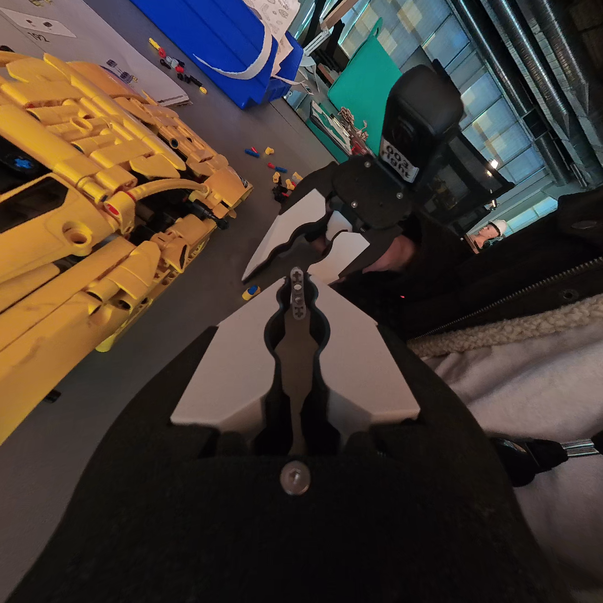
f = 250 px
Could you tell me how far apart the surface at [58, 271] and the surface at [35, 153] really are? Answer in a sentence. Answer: In the real scene, the surface at [58, 271] and the surface at [35, 153] are separated by 1.7 inches, point to point.
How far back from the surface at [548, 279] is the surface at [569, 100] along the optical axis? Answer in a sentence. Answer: From the camera, the surface at [569, 100] is more distant than the surface at [548, 279] by 143.0 inches.
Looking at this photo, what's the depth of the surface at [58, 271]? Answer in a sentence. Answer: The image puts the surface at [58, 271] at a depth of 3.6 inches.
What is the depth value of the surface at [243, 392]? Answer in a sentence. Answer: The estimated depth of the surface at [243, 392] from the camera is 2.8 inches.
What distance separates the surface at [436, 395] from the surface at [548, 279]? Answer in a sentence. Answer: The surface at [548, 279] lies at a distance from the surface at [436, 395] of about 10.3 inches.
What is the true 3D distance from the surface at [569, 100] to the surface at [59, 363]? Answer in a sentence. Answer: In the real scene, the surface at [569, 100] and the surface at [59, 363] are separated by 253.2 inches, point to point.
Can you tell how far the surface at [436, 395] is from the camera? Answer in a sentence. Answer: The distance between the lens and the surface at [436, 395] is 2.8 inches.
